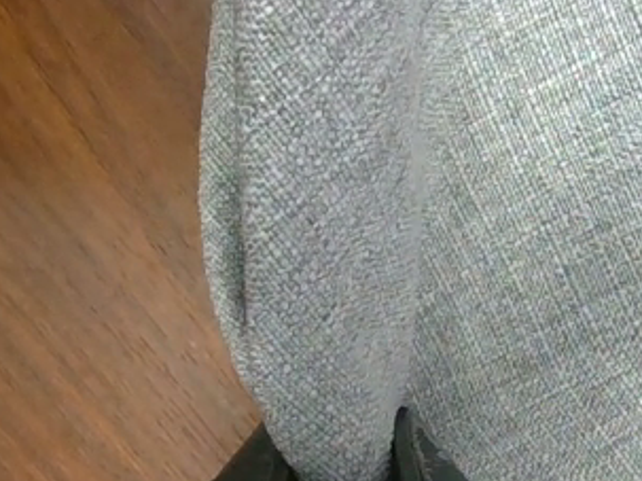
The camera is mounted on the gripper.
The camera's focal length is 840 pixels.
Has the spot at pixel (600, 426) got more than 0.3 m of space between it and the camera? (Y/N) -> N
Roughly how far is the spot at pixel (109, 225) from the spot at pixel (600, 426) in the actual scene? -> About 0.092 m
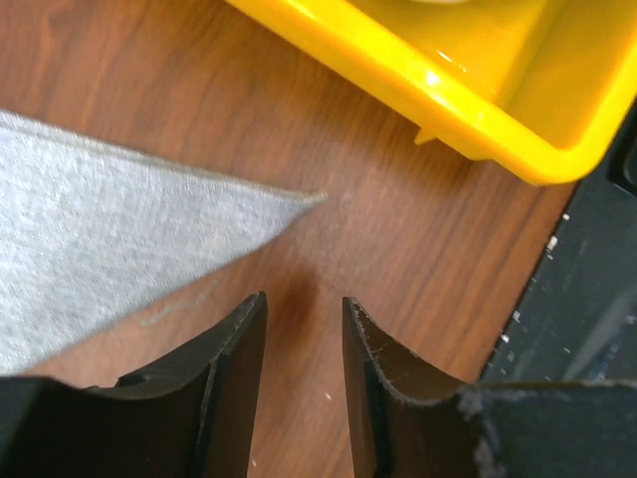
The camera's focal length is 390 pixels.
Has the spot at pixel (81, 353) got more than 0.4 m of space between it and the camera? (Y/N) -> N
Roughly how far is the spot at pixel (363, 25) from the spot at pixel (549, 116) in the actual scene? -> About 0.091 m
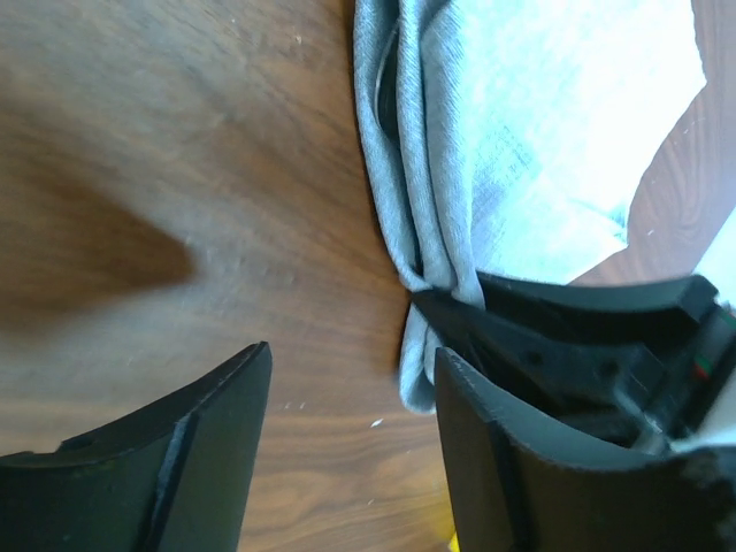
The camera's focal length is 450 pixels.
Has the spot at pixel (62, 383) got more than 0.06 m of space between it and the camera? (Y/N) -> Y
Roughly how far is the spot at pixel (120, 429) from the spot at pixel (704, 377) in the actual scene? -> About 0.167 m
